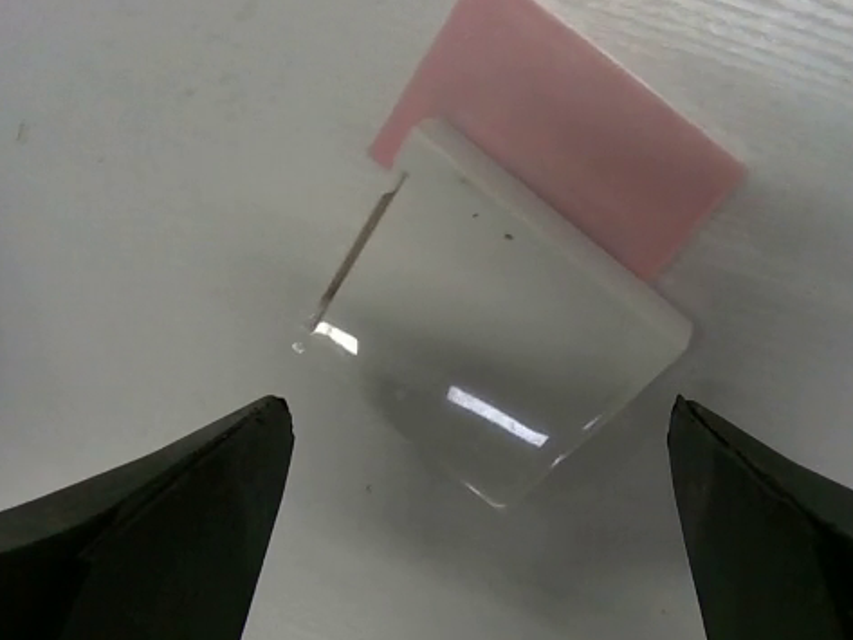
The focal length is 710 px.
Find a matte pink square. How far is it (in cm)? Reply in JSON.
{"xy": [547, 103], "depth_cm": 16.4}
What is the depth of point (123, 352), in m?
0.220
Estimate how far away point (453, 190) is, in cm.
15.4
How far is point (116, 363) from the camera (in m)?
0.222
